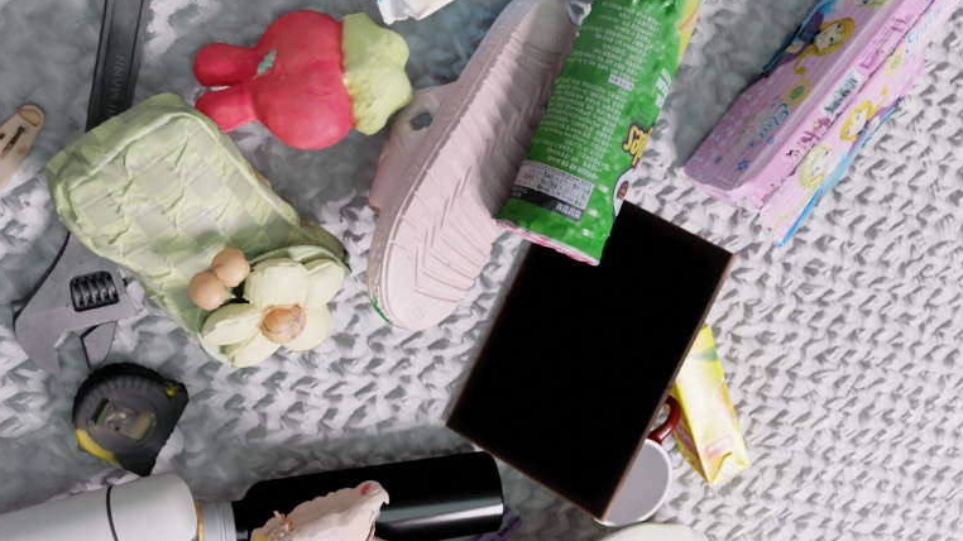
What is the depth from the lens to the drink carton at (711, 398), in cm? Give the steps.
Edges: (701, 328), (742, 471)
Physical size across the view ≈ 11.7 cm
Apparent size = √((742 − 701)² + (471 − 328)²) = 149 px
Focal length ≈ 1160 px
Distance from the camera = focal length × physical size ÷ apparent size = 1160 × 11.7 ÷ 149 = 91.1 cm
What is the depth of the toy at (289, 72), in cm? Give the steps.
Edges: (195, 102), (413, 93)
Physical size across the view ≈ 13.4 cm
Apparent size = √((413 − 195)² + (102 − 93)²) = 218 px
Distance from the camera = focal length × physical size ÷ apparent size = 1160 × 13.4 ÷ 218 = 71.3 cm
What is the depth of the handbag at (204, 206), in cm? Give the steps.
Edges: (90, 130), (317, 346)
Physical size across the view ≈ 18.7 cm
Apparent size = √((317 − 90)² + (346 − 130)²) = 313 px
Distance from the camera = focal length × physical size ÷ apparent size = 1160 × 18.7 ÷ 313 = 69.3 cm
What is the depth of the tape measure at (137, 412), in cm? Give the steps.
Edges: (148, 367), (103, 460)
Physical size across the view ≈ 6.7 cm
Apparent size = √((148 − 103)² + (460 − 367)²) = 103 px
Distance from the camera = focal length × physical size ÷ apparent size = 1160 × 6.7 ÷ 103 = 75.5 cm
